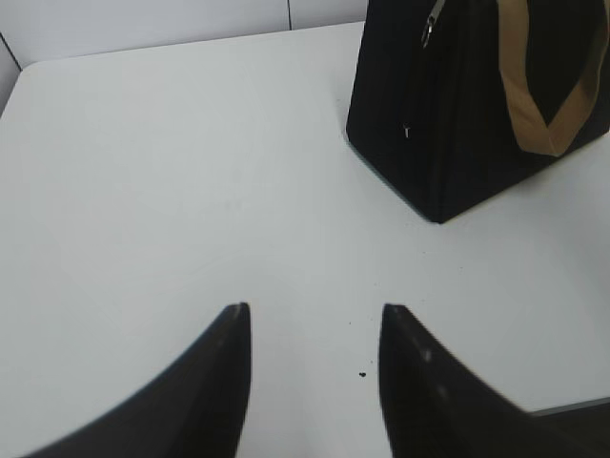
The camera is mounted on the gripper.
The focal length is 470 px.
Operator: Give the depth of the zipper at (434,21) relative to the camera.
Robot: ~32.1cm.
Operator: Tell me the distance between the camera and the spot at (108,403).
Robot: ~32.7cm.
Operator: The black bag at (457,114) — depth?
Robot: ~34.6cm.
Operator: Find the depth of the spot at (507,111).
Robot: ~36.5cm.
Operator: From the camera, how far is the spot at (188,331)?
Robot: ~36.2cm.
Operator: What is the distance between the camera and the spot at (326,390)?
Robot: ~32.5cm.
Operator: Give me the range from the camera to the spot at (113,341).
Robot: ~35.9cm.
